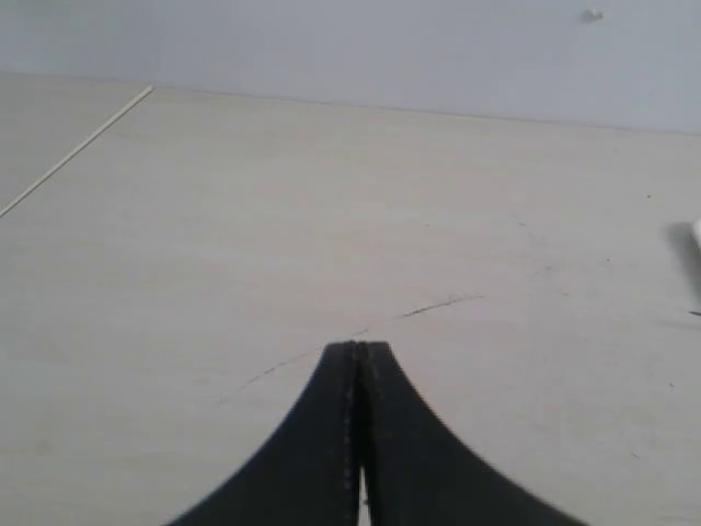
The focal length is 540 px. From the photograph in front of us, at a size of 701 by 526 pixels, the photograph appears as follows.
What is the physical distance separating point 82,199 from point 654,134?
2.049 ft

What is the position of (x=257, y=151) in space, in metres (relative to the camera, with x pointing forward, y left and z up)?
(0.576, 0.096, 0.093)

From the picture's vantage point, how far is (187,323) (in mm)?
365

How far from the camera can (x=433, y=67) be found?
0.644m

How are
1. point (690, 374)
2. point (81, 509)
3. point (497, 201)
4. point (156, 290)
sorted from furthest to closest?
point (497, 201)
point (156, 290)
point (690, 374)
point (81, 509)

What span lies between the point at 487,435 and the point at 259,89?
0.529 meters

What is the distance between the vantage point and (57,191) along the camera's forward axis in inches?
19.61

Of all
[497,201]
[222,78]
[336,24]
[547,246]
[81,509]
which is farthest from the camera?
[222,78]

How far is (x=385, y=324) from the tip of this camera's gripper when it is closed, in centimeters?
25.2

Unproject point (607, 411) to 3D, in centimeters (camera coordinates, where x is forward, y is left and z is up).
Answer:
(31.6, -15.0, -10.0)

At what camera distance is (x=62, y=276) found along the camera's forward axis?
15.81 inches

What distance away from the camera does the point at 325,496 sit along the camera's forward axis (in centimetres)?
6.4

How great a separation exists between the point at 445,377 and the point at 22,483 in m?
0.234

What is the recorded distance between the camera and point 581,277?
0.416 metres

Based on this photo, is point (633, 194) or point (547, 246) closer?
point (547, 246)

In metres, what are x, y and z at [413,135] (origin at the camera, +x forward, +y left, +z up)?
(0.624, -0.076, 0.120)

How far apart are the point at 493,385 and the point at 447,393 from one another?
3.0cm

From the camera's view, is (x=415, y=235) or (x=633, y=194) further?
(x=633, y=194)

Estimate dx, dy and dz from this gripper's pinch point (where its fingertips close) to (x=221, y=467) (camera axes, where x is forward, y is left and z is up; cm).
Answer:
(16.2, 6.7, -8.7)

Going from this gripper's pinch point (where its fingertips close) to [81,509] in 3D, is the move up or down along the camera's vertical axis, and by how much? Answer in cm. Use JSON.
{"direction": "down", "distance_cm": 9.8}

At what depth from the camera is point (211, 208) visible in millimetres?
483

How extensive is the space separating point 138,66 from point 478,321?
55.8cm

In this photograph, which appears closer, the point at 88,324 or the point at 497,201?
the point at 88,324

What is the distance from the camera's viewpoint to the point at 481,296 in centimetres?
39.5

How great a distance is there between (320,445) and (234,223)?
15.81 inches

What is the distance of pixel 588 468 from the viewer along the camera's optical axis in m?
0.286

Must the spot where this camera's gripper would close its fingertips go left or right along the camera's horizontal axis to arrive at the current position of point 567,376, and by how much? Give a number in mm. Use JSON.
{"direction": "right", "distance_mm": 134}
